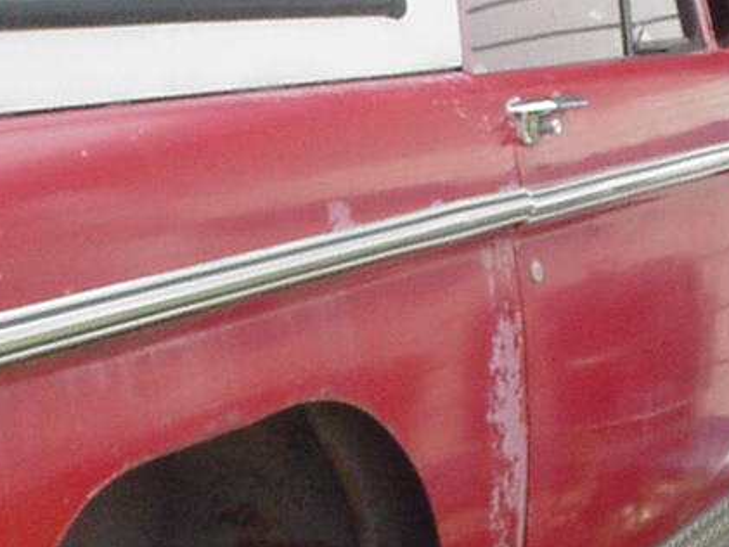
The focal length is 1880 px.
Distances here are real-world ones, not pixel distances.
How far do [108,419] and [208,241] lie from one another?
22cm

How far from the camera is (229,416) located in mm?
1799

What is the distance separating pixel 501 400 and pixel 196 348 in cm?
60

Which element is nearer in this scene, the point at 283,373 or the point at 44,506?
the point at 44,506

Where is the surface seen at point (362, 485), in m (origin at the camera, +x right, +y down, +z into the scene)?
(0.00, 0.24, 2.12)

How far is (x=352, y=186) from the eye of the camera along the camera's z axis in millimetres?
2005

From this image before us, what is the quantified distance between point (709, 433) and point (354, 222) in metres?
1.14

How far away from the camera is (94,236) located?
1643 mm

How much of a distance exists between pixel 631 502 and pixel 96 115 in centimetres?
124

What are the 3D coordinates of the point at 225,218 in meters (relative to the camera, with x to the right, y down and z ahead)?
(-0.13, -0.05, 1.81)

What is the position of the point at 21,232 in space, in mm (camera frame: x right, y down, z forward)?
(-286, -34, 1566)

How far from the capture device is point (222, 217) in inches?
71.1

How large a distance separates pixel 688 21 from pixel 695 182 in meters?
0.52

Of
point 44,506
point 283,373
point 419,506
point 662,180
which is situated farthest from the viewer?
point 662,180

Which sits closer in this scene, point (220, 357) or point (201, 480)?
point (220, 357)

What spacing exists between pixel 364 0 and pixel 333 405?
487 mm

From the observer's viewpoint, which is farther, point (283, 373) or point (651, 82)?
point (651, 82)

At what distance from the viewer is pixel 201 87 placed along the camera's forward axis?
1.91 m

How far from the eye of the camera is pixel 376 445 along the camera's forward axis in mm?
2134

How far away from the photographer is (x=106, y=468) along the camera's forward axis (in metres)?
1.64

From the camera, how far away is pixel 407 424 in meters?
2.09

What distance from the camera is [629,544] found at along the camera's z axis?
2725mm

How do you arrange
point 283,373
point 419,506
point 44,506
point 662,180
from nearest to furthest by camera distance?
point 44,506 < point 283,373 < point 419,506 < point 662,180
